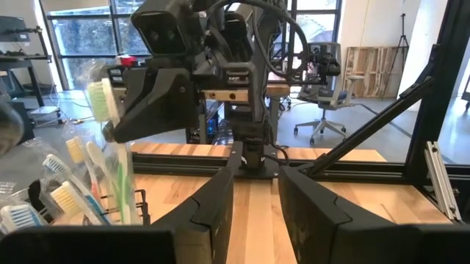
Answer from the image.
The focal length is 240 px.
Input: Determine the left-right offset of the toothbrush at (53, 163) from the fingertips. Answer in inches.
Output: left: 8
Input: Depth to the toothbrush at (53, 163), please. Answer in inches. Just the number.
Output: 10
